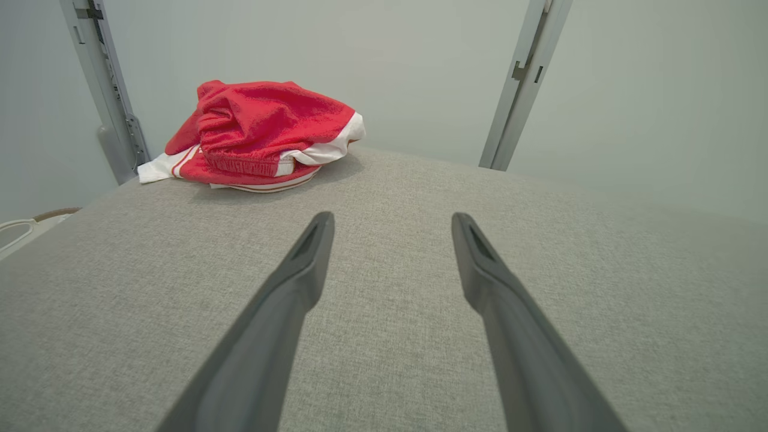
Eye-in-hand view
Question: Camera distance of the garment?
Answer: 293 millimeters

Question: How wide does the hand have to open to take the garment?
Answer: 106 millimeters

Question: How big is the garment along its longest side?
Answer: 240 millimeters

